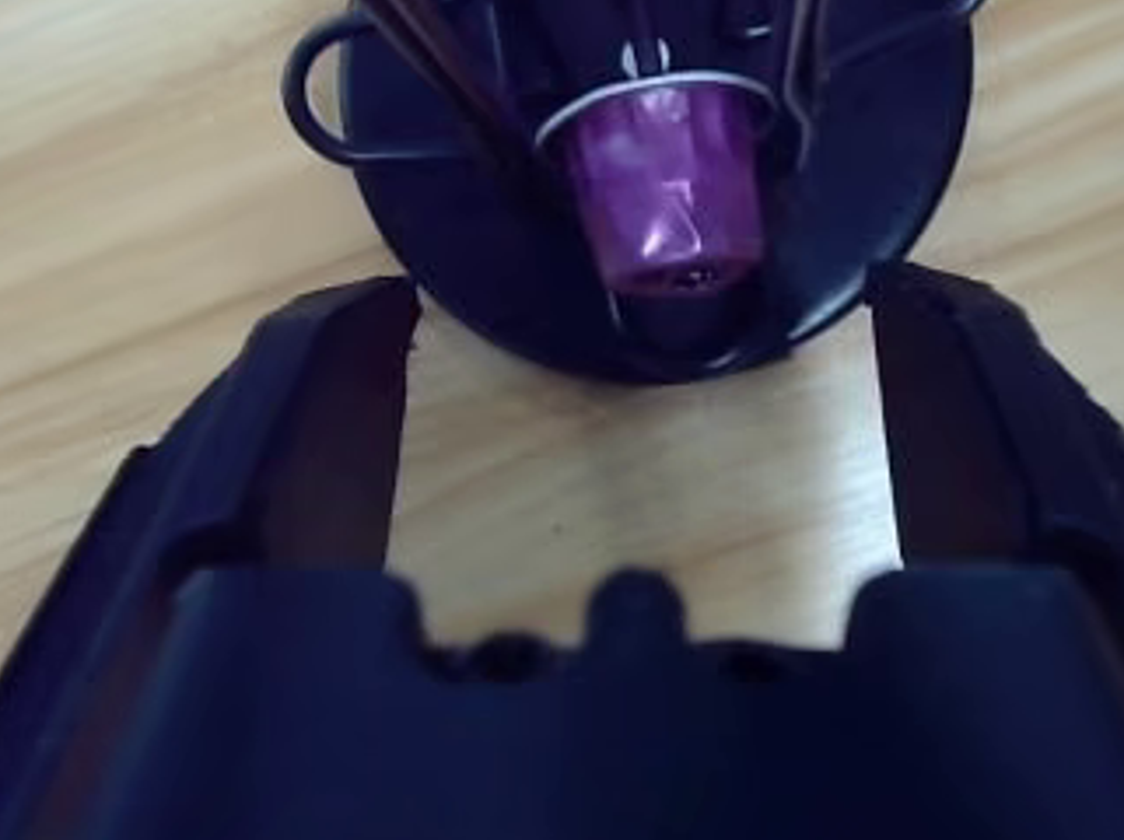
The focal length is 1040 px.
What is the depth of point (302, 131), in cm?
16.4
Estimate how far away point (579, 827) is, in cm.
4.8
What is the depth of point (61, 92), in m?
0.200
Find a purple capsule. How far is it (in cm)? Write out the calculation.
Location: (663, 197)
Edge pixels: (653, 78), (653, 299)
Size in pixels = 299 - 78 = 221 px
Actual size ~ 3.1 cm
Depth = focal length * actual size / size in pixels = 1040 * 3.1 / 221 = 14.6 cm
